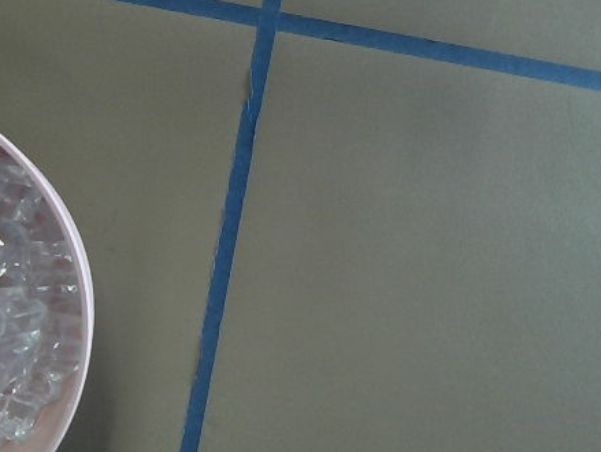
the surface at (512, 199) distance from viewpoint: 36.3 centimeters.
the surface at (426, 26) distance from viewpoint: 35.3 centimeters.
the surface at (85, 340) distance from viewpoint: 25.4 centimeters.
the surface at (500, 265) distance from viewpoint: 36.5 centimeters.
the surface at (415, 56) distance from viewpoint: 35.4 centimeters.
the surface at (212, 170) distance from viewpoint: 34.8 centimeters.
